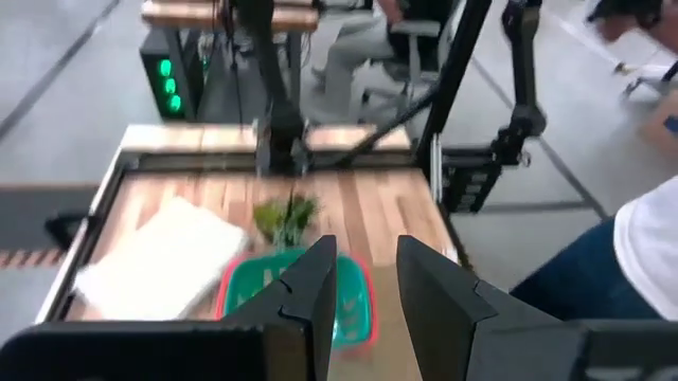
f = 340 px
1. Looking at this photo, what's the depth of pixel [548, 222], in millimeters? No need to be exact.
2018
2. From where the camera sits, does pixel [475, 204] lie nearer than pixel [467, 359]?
No.
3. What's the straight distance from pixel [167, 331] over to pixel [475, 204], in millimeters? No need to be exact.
1062
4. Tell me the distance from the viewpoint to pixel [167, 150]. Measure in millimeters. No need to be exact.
839
